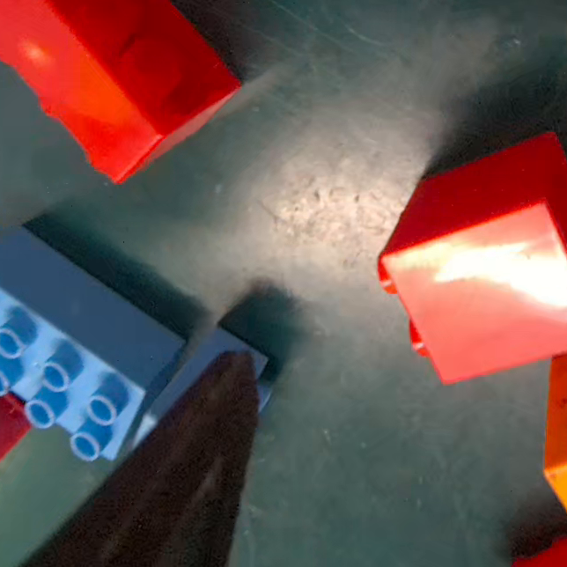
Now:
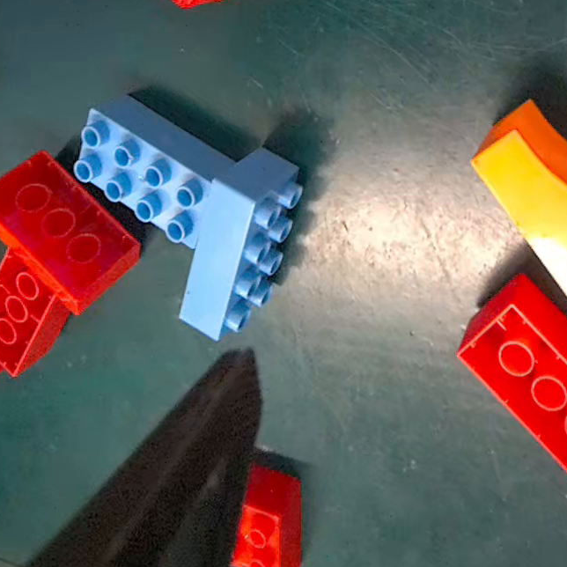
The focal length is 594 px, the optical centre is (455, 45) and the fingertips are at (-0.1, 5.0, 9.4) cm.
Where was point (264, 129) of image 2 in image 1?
[222, 302]
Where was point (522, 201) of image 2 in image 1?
out of view
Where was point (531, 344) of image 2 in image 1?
out of view
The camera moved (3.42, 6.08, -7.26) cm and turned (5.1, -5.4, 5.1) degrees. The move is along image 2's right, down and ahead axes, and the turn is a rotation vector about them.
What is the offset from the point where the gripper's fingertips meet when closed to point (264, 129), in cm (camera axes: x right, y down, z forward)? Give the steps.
Same point in image 1: (222, 302)
Lens distortion: small
With the camera's turn undone = (222, 302) rotated by (-5.1, 5.4, -5.1) degrees = (302, 376)
Shift in y = 376 - 129 = 247 px
Pixels from centre = 376 - 45 = 331 px
Depth = (focal length * move down - pixels from centre * move ahead) / shift = (594 * 6.08 - 331 * (-7.26)) / 247 = (3611.52 - (-2403.06)) / 247 = 6014.58 / 247 = 24.4 cm
Right of the camera ≈ -7.8 cm
Down from the camera ≈ 3.2 cm
Offset = (right, down, depth) - fingertips = (-7.8, 3.2, 24.4) - (-0.1, 5.0, 9.4) = (-7.7, -1.8, 15.0) cm
Between the fingers? no
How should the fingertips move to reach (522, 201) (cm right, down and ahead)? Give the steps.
Same point in image 1: out of view, so can't triangulate
Estimated depth ≈ 19.0 cm
Right of the camera ≈ 2.1 cm
Down from the camera ≈ 4.7 cm
Offset = (right, down, depth) - fingertips = (2.1, 4.7, 19.0) - (-0.1, 5.0, 9.4) = (2.2, -0.3, 9.6) cm
Between the fingers? no
